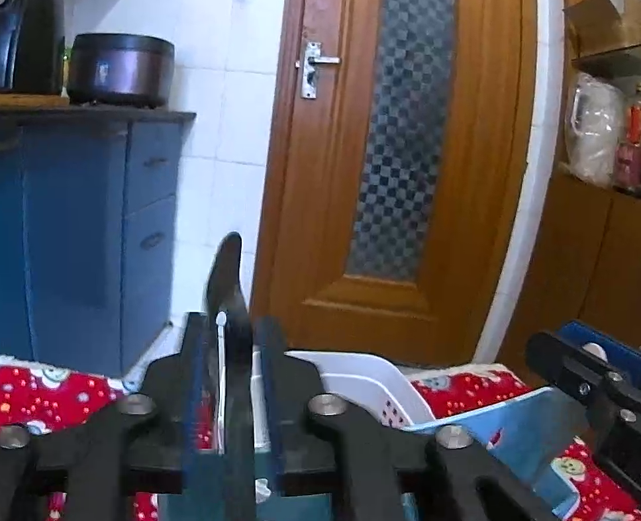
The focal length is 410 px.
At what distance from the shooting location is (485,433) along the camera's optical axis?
0.176 metres

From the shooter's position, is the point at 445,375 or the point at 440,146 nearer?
the point at 445,375

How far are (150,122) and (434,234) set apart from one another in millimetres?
949

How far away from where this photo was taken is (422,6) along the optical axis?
3.630ft

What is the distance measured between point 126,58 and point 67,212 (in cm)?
49.9

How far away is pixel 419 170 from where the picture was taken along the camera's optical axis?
127.9 centimetres

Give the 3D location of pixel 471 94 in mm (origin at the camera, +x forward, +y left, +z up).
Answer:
(1195, -515, 516)

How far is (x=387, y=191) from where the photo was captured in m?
1.300

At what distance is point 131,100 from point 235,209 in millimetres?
511

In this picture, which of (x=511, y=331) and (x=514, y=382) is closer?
(x=514, y=382)

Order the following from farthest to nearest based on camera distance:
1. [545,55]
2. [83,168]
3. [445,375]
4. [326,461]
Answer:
[545,55], [83,168], [445,375], [326,461]

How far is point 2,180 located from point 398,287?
3.956 ft

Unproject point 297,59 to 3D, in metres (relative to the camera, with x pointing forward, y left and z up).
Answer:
(1.152, 0.052, 0.612)

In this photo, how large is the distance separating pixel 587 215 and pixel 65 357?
4.370ft

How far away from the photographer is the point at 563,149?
108.0cm

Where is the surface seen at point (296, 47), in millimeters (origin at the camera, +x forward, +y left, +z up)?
(1139, 51, 651)

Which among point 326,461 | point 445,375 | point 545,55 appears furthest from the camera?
point 545,55

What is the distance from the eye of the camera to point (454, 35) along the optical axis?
1137mm

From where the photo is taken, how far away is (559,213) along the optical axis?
1087mm

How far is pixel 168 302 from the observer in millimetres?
1431

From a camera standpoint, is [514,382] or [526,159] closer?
[514,382]

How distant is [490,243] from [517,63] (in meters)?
0.619

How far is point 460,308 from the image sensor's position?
1420mm
